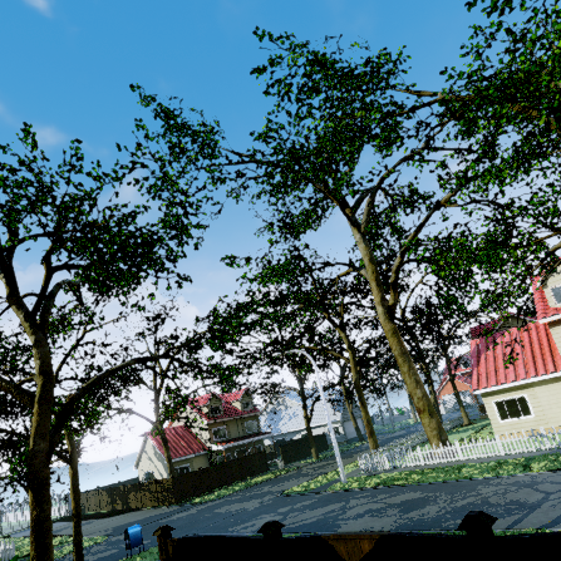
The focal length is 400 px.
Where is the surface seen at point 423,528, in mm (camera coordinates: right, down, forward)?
(4636, 8067, 12313)

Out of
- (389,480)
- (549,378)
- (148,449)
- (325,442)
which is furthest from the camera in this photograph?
(325,442)

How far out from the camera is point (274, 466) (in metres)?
42.8

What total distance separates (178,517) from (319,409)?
33.8 meters

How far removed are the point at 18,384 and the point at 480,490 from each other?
54.2 feet

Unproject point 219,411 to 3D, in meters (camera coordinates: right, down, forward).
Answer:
(-7.08, 15.09, 44.85)

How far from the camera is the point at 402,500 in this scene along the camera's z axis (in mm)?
16426

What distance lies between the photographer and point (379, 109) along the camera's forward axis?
10.3 meters

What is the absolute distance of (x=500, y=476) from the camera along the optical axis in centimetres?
1676

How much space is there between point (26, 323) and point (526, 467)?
780 inches

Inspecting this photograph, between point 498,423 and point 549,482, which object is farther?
point 498,423

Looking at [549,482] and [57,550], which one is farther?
[57,550]

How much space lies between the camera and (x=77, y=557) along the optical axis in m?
14.5

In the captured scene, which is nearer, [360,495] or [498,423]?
[360,495]

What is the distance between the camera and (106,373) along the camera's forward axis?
10.5 m

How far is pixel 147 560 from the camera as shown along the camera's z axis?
15780mm

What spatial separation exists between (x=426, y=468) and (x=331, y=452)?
24.2 metres

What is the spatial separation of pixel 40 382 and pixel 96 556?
16013mm

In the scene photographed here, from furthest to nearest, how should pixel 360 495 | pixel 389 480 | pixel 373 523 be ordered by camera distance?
1. pixel 389 480
2. pixel 360 495
3. pixel 373 523

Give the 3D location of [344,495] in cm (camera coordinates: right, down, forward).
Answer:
(337, 1134, 2019)

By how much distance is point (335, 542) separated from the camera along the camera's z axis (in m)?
4.98

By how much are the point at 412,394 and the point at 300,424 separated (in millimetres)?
34713

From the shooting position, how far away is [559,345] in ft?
73.0
